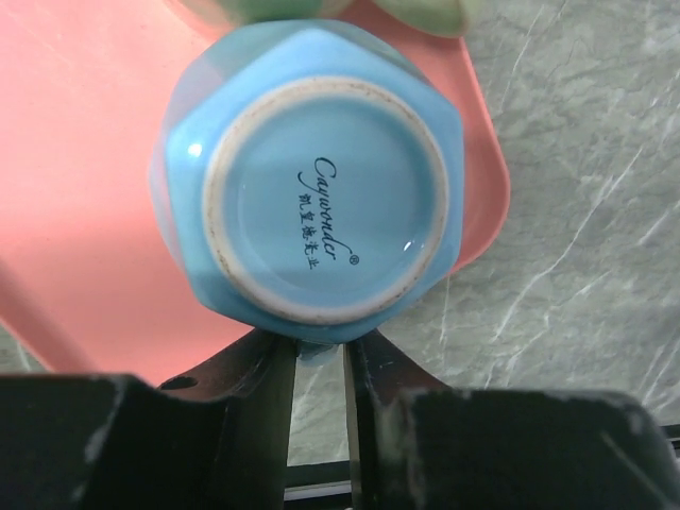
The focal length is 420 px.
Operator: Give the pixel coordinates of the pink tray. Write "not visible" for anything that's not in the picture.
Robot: [86, 211]
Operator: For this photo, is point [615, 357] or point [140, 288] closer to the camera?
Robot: The nearer one is point [140, 288].
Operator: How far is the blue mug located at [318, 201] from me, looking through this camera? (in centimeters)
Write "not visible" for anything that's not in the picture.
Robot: 9.1 centimeters or so.
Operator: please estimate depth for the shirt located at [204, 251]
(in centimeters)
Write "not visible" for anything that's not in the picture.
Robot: not visible
